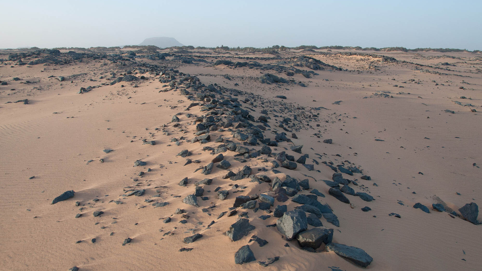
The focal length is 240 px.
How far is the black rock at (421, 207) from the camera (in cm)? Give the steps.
Edges: (413, 205), (430, 212)
True size ≈ 35.3 cm
Apparent size = √((430 − 413)² + (212 − 205)²) = 18 px
Distance from the camera = focal length × true size ÷ apparent size = 240 × 35.3 ÷ 18 = 470.7 cm
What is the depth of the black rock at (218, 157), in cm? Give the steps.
Edges: (211, 161), (223, 155)
True size ≈ 27.4 cm
Apparent size = √((223 − 211)² + (161 − 155)²) = 13 px
Distance from the camera = focal length × true size ÷ apparent size = 240 × 27.4 ÷ 13 = 505.8 cm
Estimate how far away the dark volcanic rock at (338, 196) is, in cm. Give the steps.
Edges: (329, 189), (349, 202)
True size ≈ 45.0 cm
Apparent size = √((349 − 329)² + (202 − 189)²) = 24 px
Distance from the camera = focal length × true size ÷ apparent size = 240 × 45.0 ÷ 24 = 450.0 cm
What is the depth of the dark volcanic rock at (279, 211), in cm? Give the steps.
Edges: (273, 211), (286, 211)
True size ≈ 18.2 cm
Apparent size = 286 − 273 = 13 px
Distance from the camera = focal length × true size ÷ apparent size = 240 × 18.2 ÷ 13 = 336.0 cm
